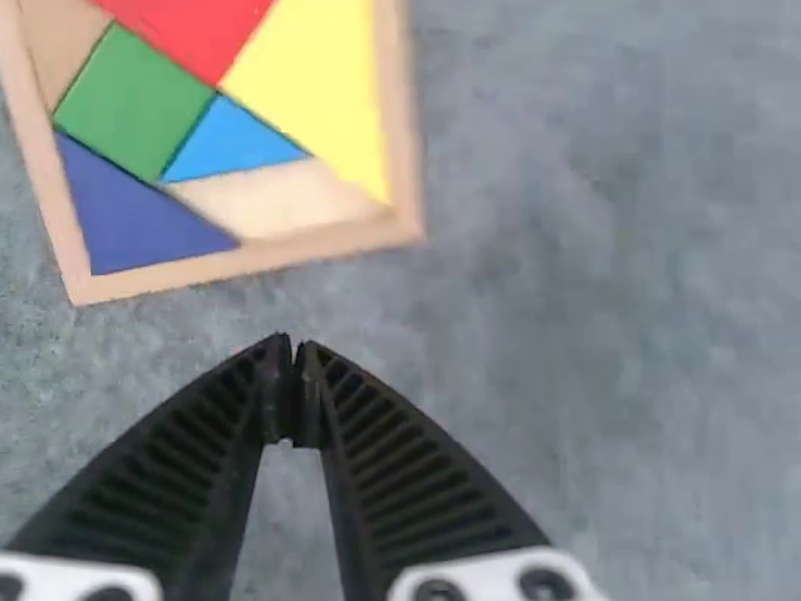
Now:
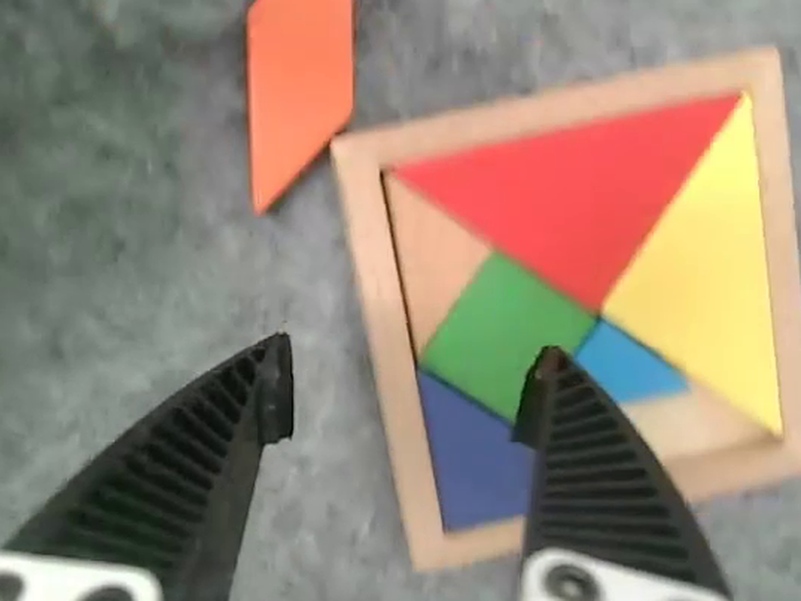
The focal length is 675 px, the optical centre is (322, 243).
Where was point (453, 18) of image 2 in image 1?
out of view
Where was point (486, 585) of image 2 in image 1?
[139, 321]
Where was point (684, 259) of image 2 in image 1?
[294, 47]
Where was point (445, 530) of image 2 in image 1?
[93, 273]
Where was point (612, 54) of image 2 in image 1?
out of view
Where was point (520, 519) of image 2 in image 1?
[160, 267]
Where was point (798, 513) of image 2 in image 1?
[419, 283]
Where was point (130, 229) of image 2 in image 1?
out of view
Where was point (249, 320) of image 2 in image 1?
out of view
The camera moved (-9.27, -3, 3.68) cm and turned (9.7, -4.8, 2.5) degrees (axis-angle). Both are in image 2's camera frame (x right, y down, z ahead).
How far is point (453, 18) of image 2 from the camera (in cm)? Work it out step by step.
In image 1: out of view, so can't triangulate
Estimated depth ≈ 19.1 cm
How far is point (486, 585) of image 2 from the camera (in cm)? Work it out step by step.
In image 1: (139, 321)
Lens distortion: small
With the camera's turn undone = (139, 321) rotated by (-9.7, 4.8, -2.5) degrees = (199, 445)
Parallax in x = 199 - 486 = -287 px
Pixels from centre = 199 - 322 = -123 px
Depth = (focal length * move right - pixels from centre * move ahead) / parallax = (675 * (-9.27) - (-123) * 3.68) / (-287) = (-6257.25 - (-452.64)) / (-287) = -5804.61 / (-287) = 20.2 cm
